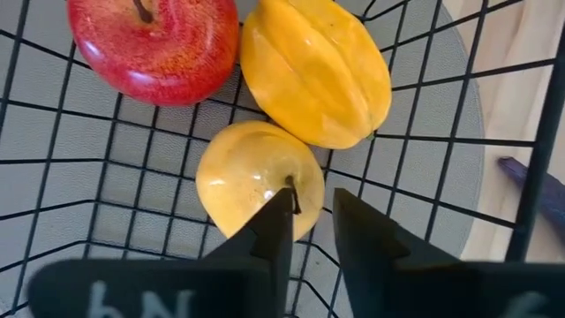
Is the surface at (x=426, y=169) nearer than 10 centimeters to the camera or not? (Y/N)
N
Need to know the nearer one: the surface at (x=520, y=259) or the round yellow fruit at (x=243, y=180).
surface at (x=520, y=259)
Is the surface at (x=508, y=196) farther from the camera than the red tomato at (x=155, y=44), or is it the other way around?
surface at (x=508, y=196)
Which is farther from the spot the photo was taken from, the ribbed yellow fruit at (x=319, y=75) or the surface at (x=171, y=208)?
surface at (x=171, y=208)
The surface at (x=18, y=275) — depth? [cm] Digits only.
18.8
